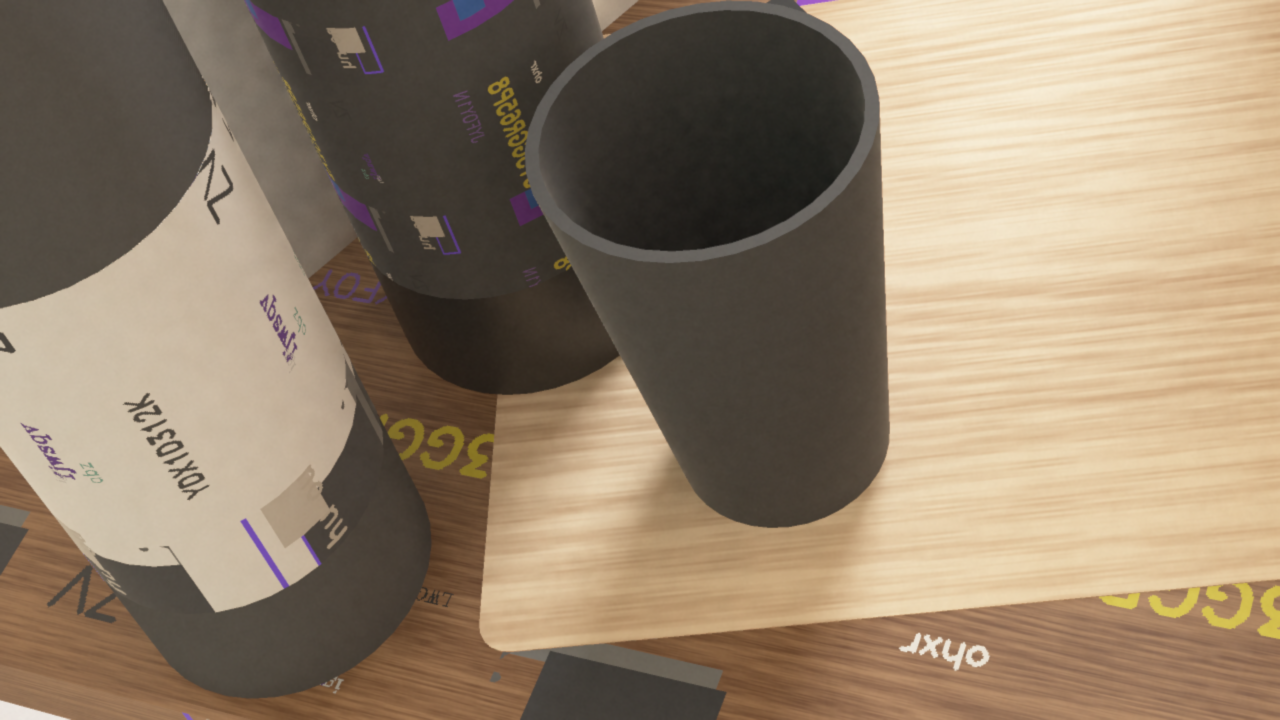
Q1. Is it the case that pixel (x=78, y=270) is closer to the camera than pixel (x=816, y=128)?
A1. Yes.

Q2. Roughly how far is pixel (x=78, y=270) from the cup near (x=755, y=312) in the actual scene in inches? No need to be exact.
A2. 5 inches.

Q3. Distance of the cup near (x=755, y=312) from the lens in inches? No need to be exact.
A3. 17 inches.

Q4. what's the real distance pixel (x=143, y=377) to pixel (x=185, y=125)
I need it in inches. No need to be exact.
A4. 2 inches.

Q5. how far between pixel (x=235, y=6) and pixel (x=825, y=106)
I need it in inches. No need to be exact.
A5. 6 inches.

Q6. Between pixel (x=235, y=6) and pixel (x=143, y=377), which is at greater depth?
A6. Pixel (x=235, y=6).

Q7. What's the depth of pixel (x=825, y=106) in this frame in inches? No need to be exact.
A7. 18 inches.

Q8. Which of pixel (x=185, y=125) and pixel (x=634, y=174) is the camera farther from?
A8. Pixel (x=634, y=174).

